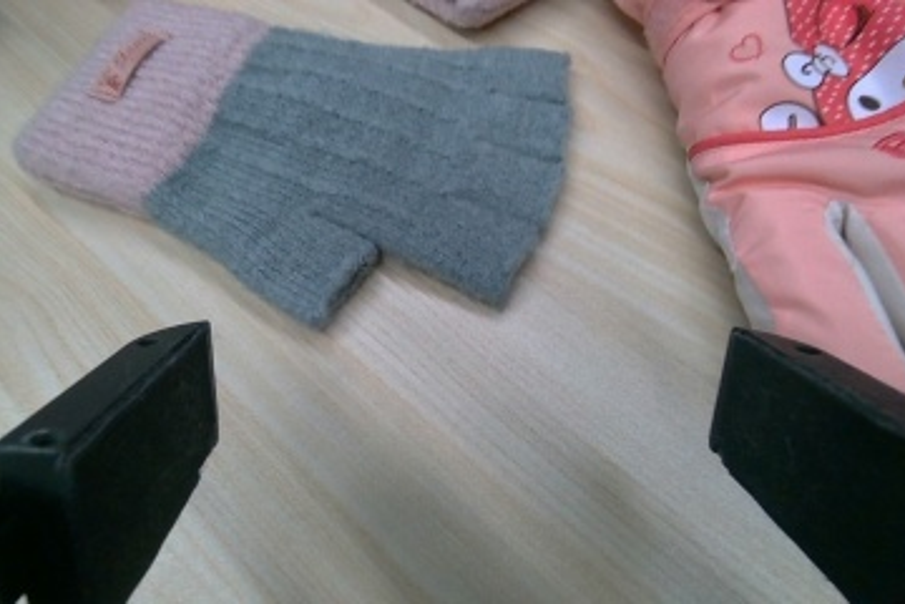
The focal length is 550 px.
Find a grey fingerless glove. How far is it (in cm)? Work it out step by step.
Location: (380, 152)
Edge pixels: (19, 134), (553, 205)
Size in the image = sqrt((553 - 19)**2 + (205 - 134)**2) = 539 px
Actual size ~ 16.4 cm
Distance = focal length * actual size / size in the image = 550 * 16.4 / 539 = 16.7 cm
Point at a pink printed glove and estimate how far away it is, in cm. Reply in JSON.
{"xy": [833, 139], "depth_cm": 12.6}
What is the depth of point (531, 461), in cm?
12.5
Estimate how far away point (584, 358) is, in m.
0.136
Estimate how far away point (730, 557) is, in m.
0.113
